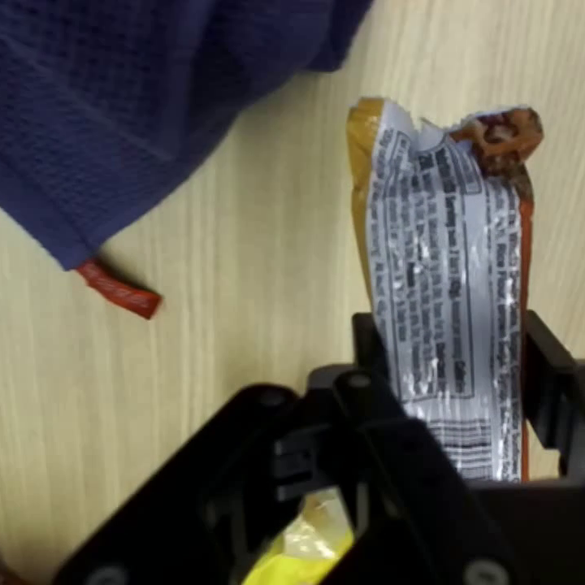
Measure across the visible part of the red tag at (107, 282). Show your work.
True span ≈ 4.0 cm
Edges: (79, 267), (155, 310)
Span in the image = √((155 − 79)² + (310 − 267)²) = 87 px
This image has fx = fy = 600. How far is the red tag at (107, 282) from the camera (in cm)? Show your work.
Depth = focal length × true span / span in the image = 600 × 4.0 / 87 = 27.6 cm
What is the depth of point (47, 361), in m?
0.30
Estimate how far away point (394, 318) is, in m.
0.15
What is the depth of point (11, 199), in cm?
25.6
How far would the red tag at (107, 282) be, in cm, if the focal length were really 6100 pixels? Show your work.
Depth = focal length × true span / span in the image = 6100 × 4.0 / 87 = 280.5 cm
